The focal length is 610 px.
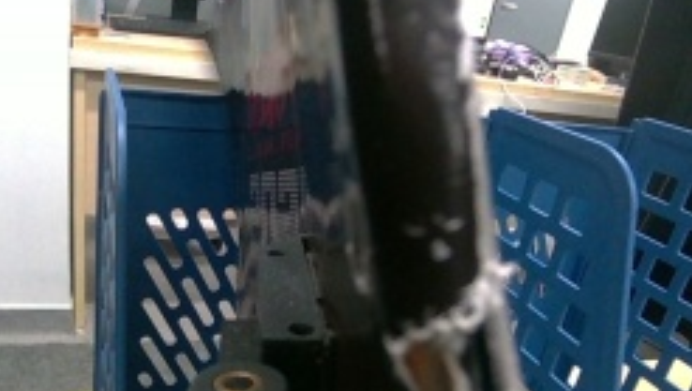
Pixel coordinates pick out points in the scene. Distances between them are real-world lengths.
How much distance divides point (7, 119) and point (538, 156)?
1.345 metres

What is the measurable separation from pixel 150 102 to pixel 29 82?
1.259m

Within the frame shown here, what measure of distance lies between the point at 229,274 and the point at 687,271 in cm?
20.1

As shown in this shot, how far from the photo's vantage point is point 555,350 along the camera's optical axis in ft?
0.788

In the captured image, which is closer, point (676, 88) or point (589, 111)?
point (676, 88)

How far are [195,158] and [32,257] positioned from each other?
1402 millimetres

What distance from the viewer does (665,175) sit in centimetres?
31.2

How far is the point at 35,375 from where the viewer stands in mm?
1323

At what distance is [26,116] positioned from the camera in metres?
1.310

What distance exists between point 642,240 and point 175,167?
0.221m

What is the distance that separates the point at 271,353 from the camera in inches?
3.24

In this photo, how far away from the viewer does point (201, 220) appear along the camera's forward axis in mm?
246

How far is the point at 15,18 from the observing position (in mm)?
1237

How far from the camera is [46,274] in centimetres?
145.3

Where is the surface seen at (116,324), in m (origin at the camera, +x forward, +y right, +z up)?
(0.158, -0.063, -0.035)

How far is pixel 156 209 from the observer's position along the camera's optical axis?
0.236 m

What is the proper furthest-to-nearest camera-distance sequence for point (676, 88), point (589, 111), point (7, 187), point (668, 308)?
point (589, 111)
point (676, 88)
point (7, 187)
point (668, 308)

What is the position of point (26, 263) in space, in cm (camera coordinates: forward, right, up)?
(142.4, -79.8, -16.5)

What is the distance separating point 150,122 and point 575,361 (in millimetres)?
180

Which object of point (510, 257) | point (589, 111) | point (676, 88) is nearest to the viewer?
point (510, 257)

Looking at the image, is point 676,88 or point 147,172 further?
point 676,88

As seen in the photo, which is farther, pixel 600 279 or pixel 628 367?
pixel 628 367

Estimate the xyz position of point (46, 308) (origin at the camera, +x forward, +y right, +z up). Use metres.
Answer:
(1.478, -0.778, -0.290)
